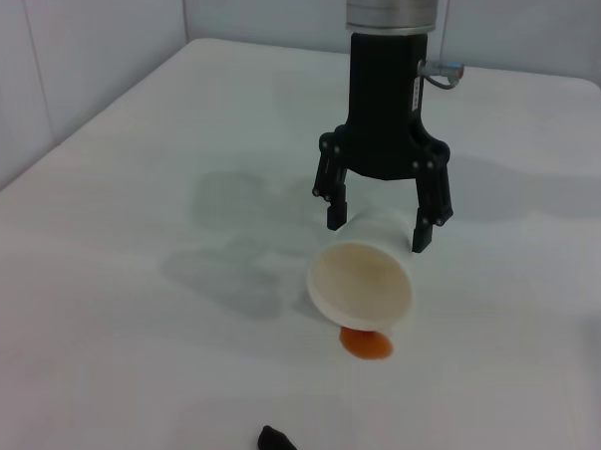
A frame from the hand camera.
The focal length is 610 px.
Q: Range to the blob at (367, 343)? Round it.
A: The depth is 0.42 metres.
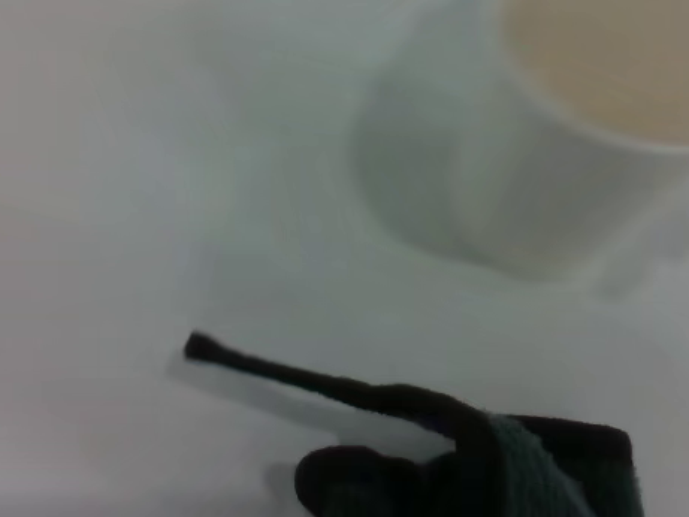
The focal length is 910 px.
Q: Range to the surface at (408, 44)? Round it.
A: The depth is 0.29 metres.
